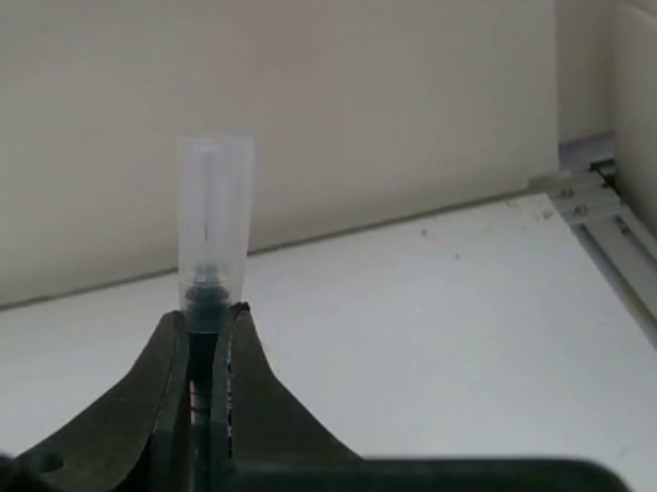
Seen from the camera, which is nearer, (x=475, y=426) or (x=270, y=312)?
(x=475, y=426)

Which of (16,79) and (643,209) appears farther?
(643,209)

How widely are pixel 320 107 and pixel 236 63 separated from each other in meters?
0.08

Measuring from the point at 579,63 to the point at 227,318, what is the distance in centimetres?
56.1

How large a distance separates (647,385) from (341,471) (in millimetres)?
478

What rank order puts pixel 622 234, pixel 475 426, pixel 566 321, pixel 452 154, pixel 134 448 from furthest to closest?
1. pixel 452 154
2. pixel 622 234
3. pixel 566 321
4. pixel 475 426
5. pixel 134 448

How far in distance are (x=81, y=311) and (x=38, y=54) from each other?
234mm

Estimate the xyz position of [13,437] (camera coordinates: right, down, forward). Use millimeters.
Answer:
(-245, 150, 524)

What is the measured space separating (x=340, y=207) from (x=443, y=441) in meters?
0.27

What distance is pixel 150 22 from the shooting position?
54.2 centimetres

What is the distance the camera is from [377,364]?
20.32 inches

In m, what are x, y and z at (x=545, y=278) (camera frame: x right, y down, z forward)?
(0.162, 0.025, 0.557)

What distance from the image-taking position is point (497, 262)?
58.3cm

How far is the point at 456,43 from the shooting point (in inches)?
23.08

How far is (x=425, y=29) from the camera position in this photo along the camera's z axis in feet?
1.89

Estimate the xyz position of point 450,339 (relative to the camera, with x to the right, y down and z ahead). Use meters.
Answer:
(0.086, 0.067, 0.524)

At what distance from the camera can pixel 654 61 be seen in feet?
1.84

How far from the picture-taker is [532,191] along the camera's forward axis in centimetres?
66.5

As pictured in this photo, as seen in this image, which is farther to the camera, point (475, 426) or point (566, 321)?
point (566, 321)

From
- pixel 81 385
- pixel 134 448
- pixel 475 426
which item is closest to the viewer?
pixel 134 448

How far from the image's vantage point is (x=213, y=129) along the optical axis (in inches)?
23.65

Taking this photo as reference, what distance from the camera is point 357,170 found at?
641mm

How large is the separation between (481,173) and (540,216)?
0.07 m
